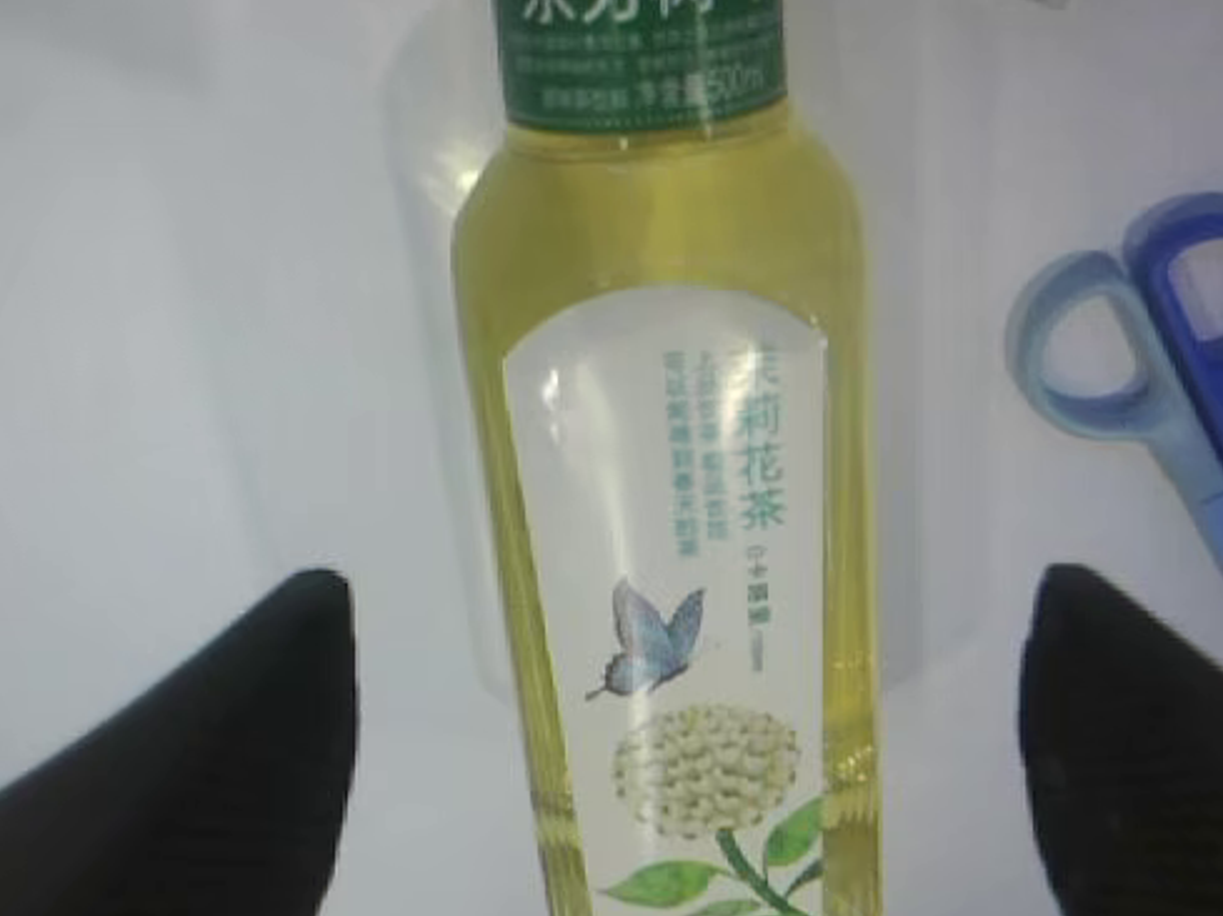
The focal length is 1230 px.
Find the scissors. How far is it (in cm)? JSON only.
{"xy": [1194, 401], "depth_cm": 23.1}
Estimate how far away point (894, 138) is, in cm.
21.4
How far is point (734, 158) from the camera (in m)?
0.161
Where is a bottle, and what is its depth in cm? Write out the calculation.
Pixel: (659, 234)
Endpoints: (468, 377), (865, 360)
Size in the image = sqrt((865 - 468)^2 + (377 - 360)^2) = 397 px
True size: about 5.6 cm
Distance = focal length * true size / size in the image = 1230 * 5.6 / 397 = 17.4 cm
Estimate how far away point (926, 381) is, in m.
0.233
